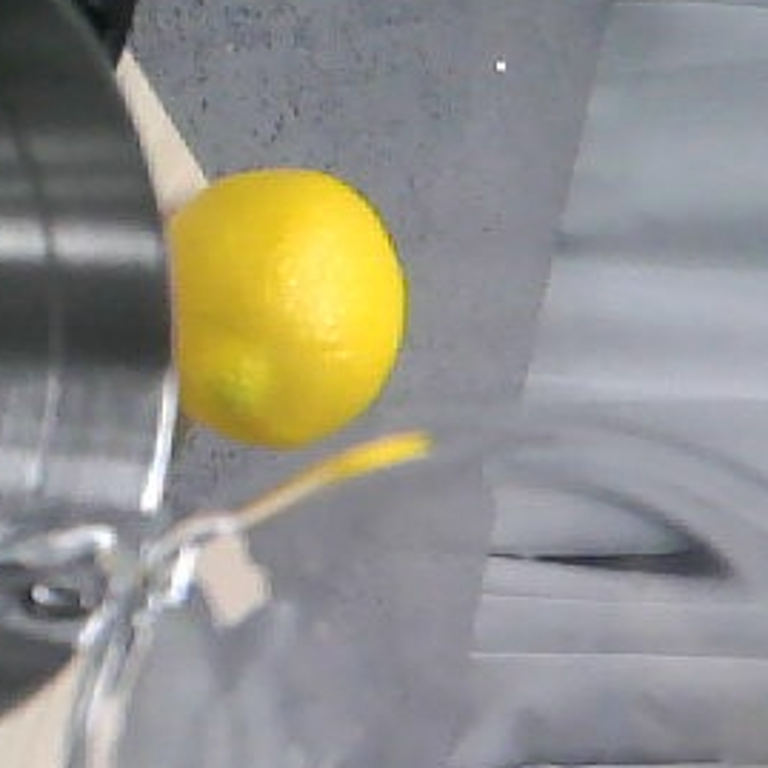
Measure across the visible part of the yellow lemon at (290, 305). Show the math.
True span ≈ 6.9 cm
Endpoints: (281, 171), (301, 447)
Apparent span = √((301 − 281)² + (447 − 171)²) = 277 px
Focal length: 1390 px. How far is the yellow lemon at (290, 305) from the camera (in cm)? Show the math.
Depth = focal length × true span / apparent span = 1390 × 6.9 / 277 = 34.6 cm
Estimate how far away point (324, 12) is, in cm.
48.7
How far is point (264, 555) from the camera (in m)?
0.10
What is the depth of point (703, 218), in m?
0.79
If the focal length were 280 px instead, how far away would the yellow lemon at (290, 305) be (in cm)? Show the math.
Depth = focal length × true span / apparent span = 280 × 6.9 / 277 = 7.0 cm
